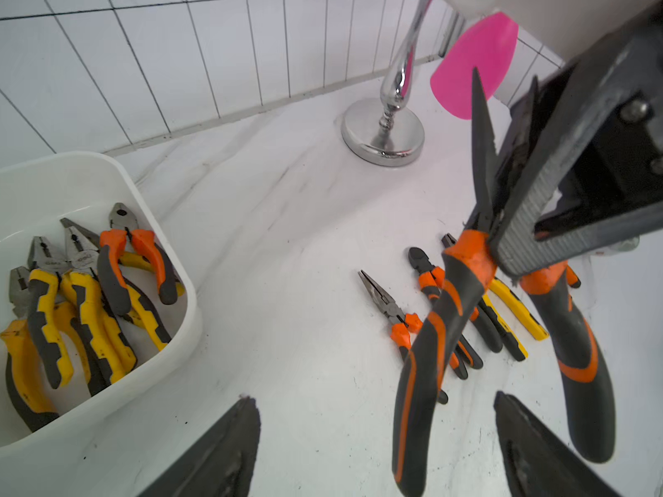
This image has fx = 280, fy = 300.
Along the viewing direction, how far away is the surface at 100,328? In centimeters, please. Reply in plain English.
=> Seen from the camera, the surface at 100,328 lies at a depth of 27.0 cm.
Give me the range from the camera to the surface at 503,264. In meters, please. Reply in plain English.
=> Relative to the camera, the surface at 503,264 sits at a depth of 0.083 m.
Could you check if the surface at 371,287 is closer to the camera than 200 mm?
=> no
